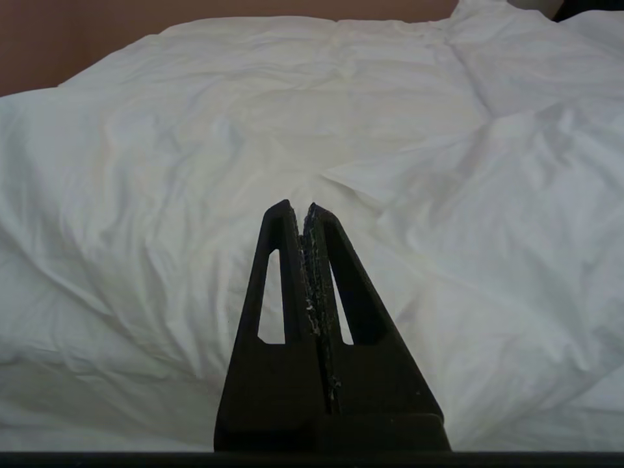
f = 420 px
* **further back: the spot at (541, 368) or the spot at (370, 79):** the spot at (370, 79)
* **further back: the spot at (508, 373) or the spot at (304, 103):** the spot at (304, 103)
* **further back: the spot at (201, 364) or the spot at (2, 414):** the spot at (2, 414)
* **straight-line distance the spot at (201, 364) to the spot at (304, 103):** 0.718 m
